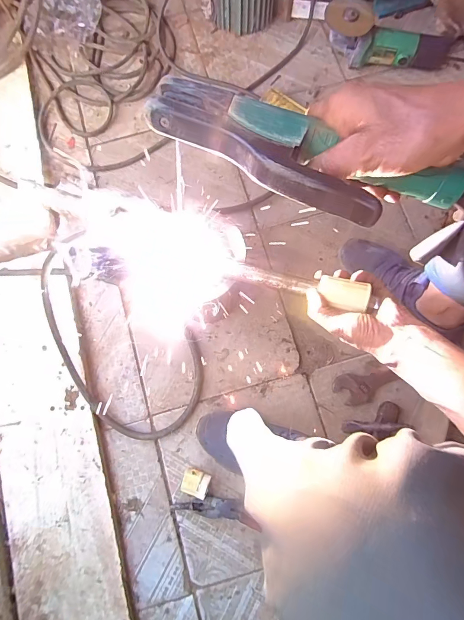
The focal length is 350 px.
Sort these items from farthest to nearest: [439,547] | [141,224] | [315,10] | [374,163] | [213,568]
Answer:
[315,10], [141,224], [213,568], [374,163], [439,547]

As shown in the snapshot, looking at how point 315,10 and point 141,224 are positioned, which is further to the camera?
point 315,10

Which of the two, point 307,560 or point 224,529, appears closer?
point 307,560

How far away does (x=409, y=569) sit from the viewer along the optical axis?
13.0 centimetres

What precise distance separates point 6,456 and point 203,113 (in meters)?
0.64

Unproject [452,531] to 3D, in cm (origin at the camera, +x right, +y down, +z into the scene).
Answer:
(8.7, 8.8, 13.5)

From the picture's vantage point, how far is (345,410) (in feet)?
2.05

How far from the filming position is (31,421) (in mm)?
618

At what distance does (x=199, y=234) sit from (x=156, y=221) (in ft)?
0.29

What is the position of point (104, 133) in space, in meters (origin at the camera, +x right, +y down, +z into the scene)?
(-0.279, -0.381, 0.777)

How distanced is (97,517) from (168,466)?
0.14 m

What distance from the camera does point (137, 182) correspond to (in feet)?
2.42

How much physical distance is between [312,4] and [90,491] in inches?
43.06

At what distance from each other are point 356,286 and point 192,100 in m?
0.28

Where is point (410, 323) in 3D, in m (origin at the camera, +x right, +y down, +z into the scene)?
(0.203, 0.016, 0.397)

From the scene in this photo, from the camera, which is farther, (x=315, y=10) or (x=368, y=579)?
(x=315, y=10)

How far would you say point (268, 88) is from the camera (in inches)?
30.59

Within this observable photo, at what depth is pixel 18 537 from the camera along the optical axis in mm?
559

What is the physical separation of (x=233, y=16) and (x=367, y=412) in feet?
2.87

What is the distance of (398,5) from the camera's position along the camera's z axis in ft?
2.72

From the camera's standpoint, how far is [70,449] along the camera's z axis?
606 millimetres

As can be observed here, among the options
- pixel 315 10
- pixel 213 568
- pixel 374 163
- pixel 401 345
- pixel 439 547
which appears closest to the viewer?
pixel 439 547

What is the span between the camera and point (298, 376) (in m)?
0.64
